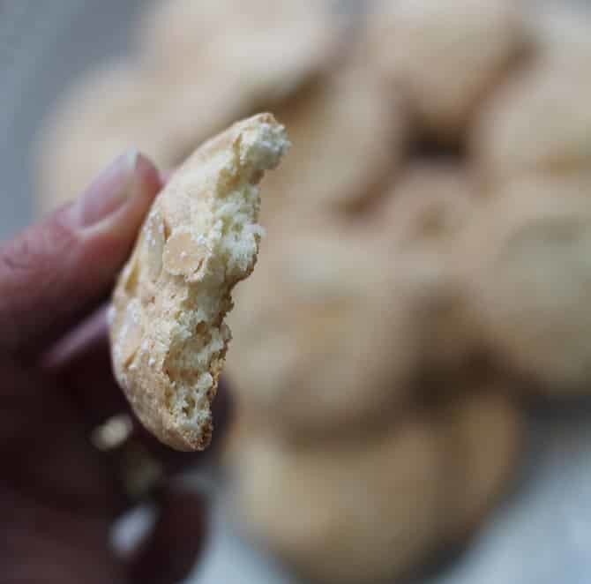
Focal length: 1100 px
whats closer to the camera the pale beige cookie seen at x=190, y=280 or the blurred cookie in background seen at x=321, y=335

The pale beige cookie, I think.

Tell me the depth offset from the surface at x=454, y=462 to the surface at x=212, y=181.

Approximately -151 mm.

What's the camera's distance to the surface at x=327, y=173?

Looks like 329 mm.

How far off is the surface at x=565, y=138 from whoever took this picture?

307 mm.

